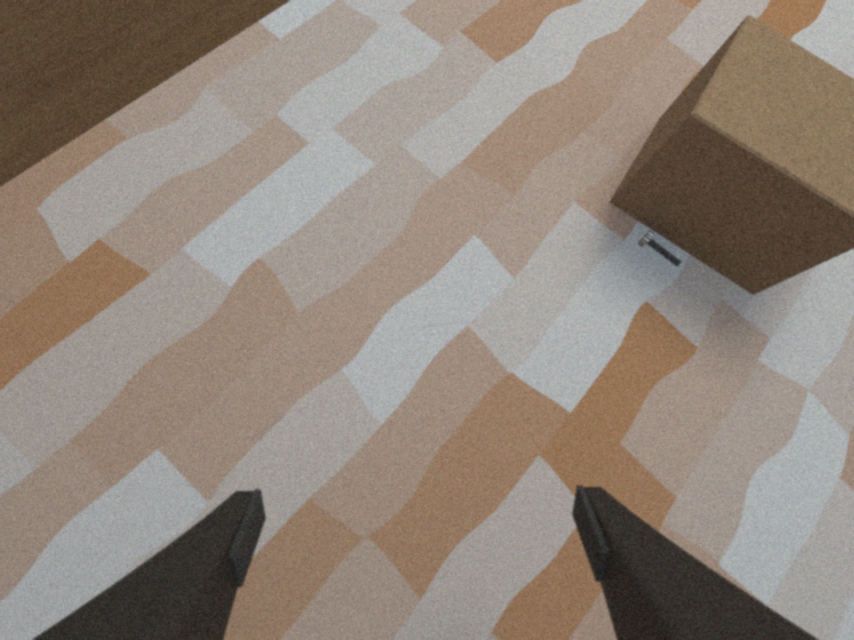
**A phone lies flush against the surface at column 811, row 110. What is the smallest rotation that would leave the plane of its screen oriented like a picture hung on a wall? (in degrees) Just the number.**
90

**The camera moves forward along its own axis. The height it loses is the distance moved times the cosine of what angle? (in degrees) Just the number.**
20

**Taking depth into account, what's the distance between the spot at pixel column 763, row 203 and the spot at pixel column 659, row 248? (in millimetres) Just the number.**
40

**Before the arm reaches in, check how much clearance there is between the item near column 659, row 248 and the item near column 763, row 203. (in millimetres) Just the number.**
4

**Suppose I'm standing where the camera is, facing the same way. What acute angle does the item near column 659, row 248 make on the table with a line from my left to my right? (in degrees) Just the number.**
39

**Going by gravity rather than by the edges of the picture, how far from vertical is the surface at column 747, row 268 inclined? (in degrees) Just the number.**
0

